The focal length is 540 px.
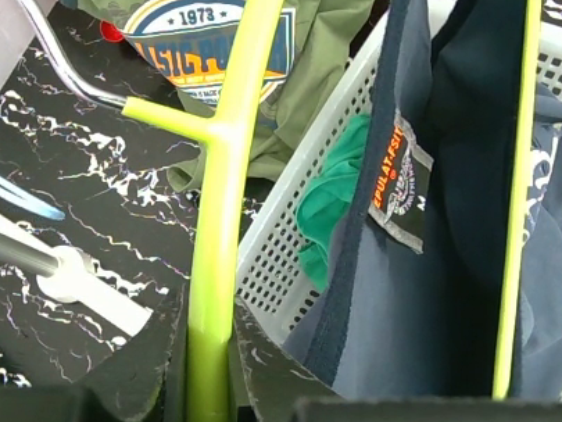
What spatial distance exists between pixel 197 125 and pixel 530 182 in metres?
0.30

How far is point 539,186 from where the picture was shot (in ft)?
1.21

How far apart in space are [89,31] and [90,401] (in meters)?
0.72

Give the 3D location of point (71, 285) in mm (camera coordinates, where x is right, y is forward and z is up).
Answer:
(-220, 545, -78)

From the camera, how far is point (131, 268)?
56.7cm

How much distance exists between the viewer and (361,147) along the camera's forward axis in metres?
0.46

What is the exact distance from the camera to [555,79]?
46.2 centimetres

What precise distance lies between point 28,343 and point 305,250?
0.33 meters

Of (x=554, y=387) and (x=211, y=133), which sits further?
(x=554, y=387)

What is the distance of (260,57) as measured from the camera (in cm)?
12.2

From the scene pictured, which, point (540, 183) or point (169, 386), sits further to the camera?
point (540, 183)

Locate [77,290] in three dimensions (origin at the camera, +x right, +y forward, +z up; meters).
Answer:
(-0.214, 0.545, -0.084)

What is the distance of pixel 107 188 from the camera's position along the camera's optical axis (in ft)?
1.97

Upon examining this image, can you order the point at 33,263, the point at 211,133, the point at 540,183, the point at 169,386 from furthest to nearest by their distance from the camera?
1. the point at 33,263
2. the point at 540,183
3. the point at 211,133
4. the point at 169,386

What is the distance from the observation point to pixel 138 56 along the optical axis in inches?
25.48

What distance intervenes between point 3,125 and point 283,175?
0.42m

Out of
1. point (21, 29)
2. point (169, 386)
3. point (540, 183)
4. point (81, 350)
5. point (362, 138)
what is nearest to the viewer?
point (169, 386)

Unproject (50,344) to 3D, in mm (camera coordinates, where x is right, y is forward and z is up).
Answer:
(-251, 559, -146)

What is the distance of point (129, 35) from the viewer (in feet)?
1.68

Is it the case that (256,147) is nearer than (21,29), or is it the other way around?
(256,147)

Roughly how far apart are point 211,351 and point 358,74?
1.287 ft

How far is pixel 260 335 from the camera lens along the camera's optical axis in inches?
4.20

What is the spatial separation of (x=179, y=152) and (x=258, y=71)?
488mm
